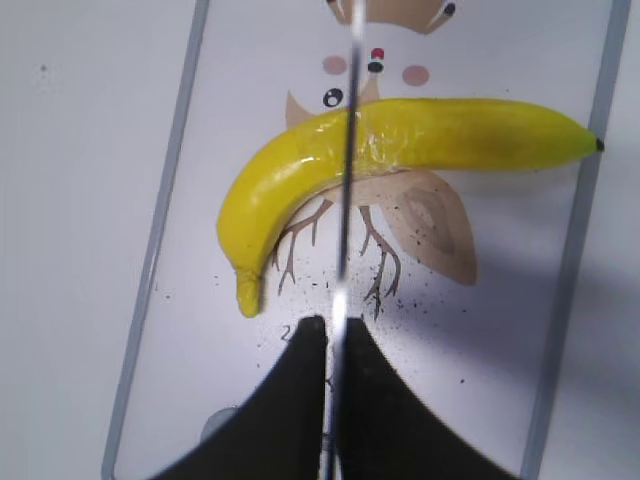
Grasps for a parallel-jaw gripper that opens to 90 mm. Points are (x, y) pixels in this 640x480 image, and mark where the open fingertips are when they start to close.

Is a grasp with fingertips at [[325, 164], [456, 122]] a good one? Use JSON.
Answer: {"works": false, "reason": "too_narrow"}

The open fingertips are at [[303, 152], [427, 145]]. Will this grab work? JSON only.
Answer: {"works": false, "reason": "too_narrow"}

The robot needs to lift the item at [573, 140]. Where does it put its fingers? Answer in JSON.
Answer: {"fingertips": [[337, 97], [389, 202]]}

